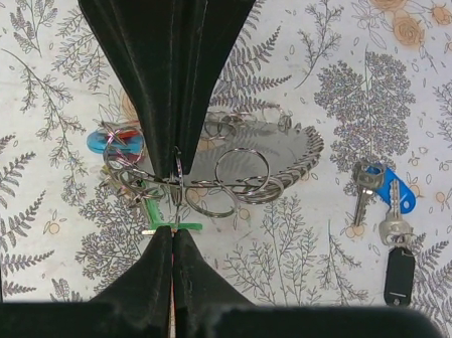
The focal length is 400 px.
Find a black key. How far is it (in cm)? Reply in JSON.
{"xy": [401, 263], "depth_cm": 30.4}
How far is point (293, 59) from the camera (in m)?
0.319
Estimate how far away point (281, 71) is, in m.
0.316
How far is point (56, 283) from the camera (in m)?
0.272
